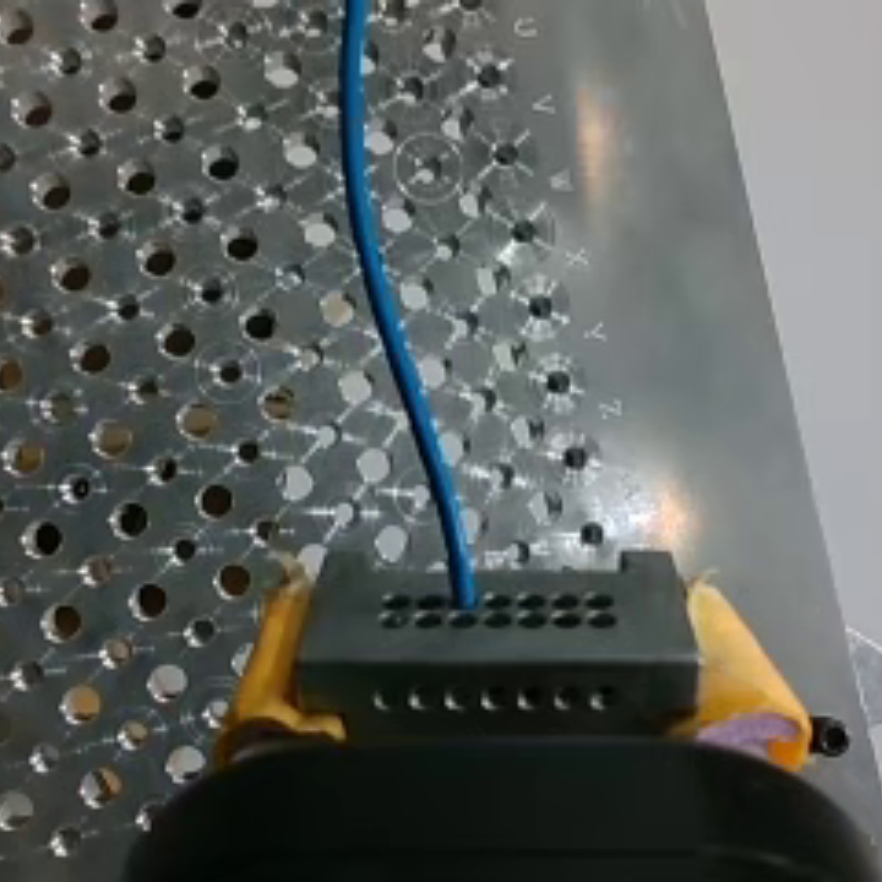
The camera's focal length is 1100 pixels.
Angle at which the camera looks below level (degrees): 80 degrees
